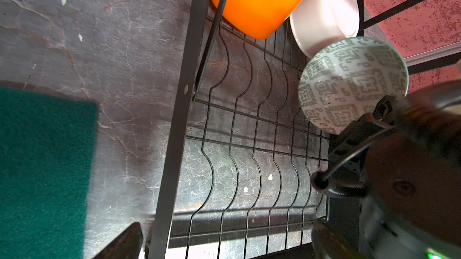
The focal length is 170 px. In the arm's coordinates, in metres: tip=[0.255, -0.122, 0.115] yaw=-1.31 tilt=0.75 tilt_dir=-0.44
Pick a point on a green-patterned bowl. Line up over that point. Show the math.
Green-patterned bowl: pixel (358, 71)
Where the gripper would land: (174, 190)
Error right in the picture ~ 0.219 m
Error up in the picture ~ 0.139 m
Picture right, in the arm's axes = (cos(yaw), sin(yaw)) = (cos(-1.31), sin(-1.31)) = (0.258, -0.966)
Picture up, in the arm's axes = (-sin(yaw), cos(yaw)) = (0.966, 0.258)
Move = error right * picture right + error up * picture up = 0.219 * (0.258, -0.966) + 0.139 * (0.966, 0.258) = (0.191, -0.176) m
Goal = tip + move = (0.255, -0.122) + (0.191, -0.176) = (0.446, -0.298) m
Distance to move = sqrt(0.191**2 + (-0.176)**2) = 0.260 m
Lined up before moving (within 0.02 m)? 0.260 >= 0.02, so no
